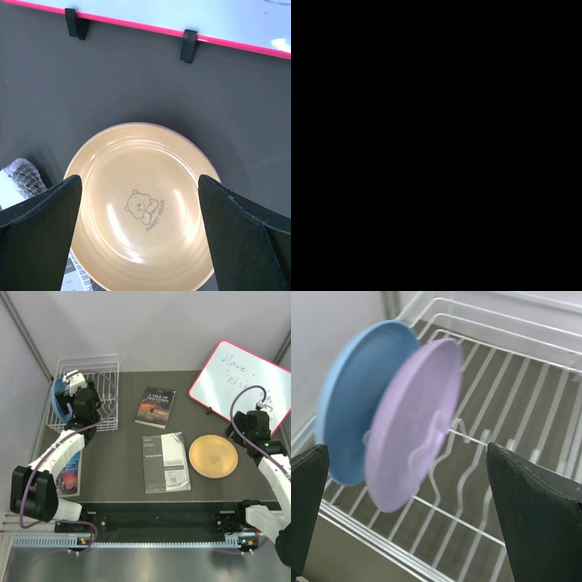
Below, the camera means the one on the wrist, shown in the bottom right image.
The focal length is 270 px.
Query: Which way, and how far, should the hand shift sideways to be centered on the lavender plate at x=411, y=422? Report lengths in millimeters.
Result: 6 mm right.
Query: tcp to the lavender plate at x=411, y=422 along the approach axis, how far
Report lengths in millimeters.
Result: Roughly 108 mm.
